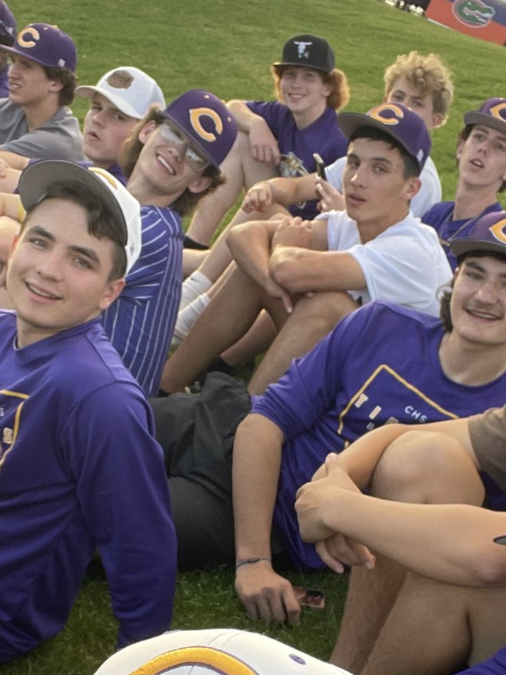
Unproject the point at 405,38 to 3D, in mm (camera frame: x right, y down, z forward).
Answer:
(2519, -4887, 19375)

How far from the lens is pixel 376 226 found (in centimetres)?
553

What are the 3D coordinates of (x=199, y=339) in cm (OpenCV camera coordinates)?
(-27, 2, 579)

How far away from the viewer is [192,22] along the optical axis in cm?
1869

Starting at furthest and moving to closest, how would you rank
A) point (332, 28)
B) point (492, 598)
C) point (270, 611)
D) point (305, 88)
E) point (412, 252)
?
point (332, 28) → point (305, 88) → point (412, 252) → point (270, 611) → point (492, 598)

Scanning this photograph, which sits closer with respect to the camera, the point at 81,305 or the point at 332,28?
the point at 81,305

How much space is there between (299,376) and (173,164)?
157 cm

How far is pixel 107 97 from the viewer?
6.40 m

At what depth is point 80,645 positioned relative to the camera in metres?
3.99

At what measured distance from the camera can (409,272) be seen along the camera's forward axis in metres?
5.07

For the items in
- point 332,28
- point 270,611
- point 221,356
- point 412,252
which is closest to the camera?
point 270,611

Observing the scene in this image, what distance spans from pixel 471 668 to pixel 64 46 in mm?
4751

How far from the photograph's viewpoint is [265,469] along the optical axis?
4403 millimetres

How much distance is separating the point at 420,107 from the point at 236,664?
245 inches

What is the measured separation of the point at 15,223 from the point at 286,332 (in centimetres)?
130

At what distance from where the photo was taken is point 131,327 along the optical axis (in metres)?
4.93

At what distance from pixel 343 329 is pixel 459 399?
1.85 feet

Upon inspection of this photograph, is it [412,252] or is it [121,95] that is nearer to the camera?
[412,252]

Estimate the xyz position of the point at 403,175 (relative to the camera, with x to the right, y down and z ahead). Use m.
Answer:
(0.72, -0.76, 5.50)

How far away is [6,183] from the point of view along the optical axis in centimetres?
576

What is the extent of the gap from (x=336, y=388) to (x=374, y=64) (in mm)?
13156

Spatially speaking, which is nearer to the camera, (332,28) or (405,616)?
(405,616)

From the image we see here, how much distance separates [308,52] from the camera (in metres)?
7.53
